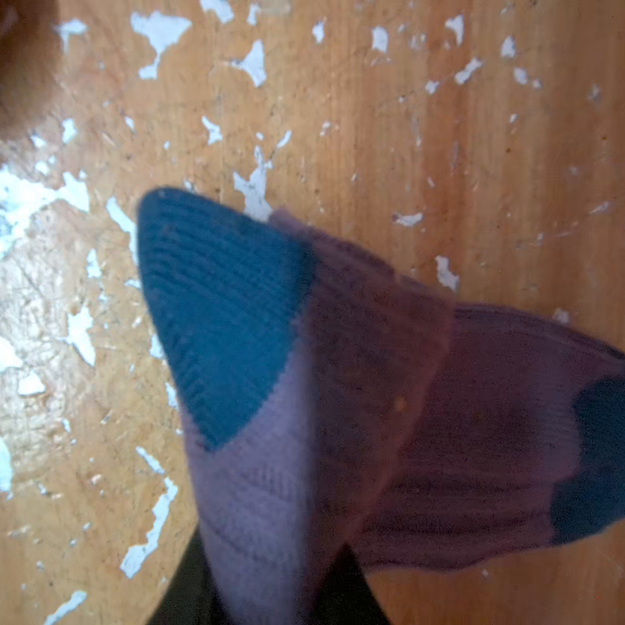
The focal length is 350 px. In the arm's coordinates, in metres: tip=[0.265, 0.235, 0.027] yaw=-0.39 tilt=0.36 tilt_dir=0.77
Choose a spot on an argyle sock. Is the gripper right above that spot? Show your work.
Argyle sock: at (554, 441)
Spot straight below the gripper: (255, 471)
Error right in the picture ≈ 0.094 m
Error up in the picture ≈ 0.007 m
Picture right, in the arm's axes = (cos(yaw), sin(yaw)) = (cos(-0.39), sin(-0.39)) = (0.925, -0.380)
Picture up, in the arm's axes = (-sin(yaw), cos(yaw)) = (0.380, 0.925)
Move = error right · picture right + error up · picture up = 0.094 · (0.925, -0.380) + 0.007 · (0.380, 0.925) = (0.090, -0.029) m
Target = tip + move = (0.265, 0.235) + (0.090, -0.029) = (0.355, 0.206) m
Distance to move = √(0.090² + (-0.029)²) = 0.095 m
Lined up (within 0.02 m)? 0.095 ≥ 0.02, so no
